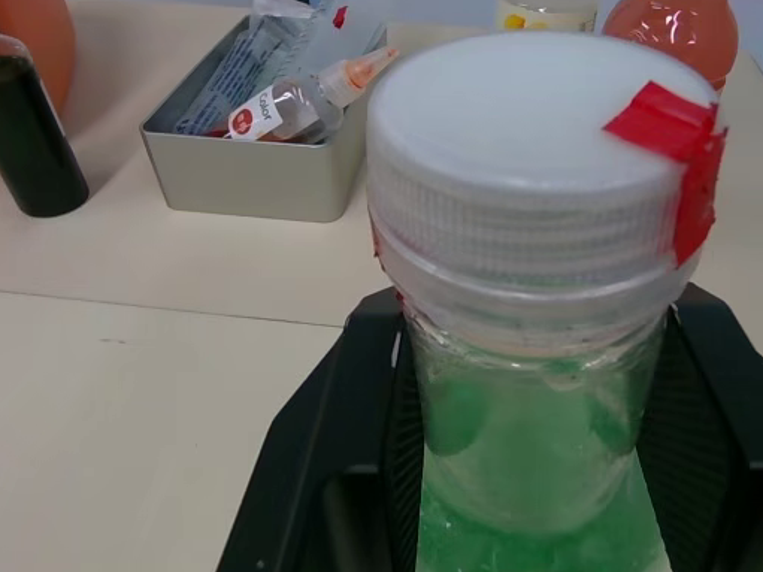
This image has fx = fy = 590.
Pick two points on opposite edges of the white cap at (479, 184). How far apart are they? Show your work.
True span: about 3.1 cm
Edge pixels: (369, 171), (676, 208)
Span in the image = sqrt((676 - 369)^2 + (208 - 171)^2) = 309 px
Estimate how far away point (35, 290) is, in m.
0.297
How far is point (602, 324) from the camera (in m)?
0.061
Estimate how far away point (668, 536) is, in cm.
7.4
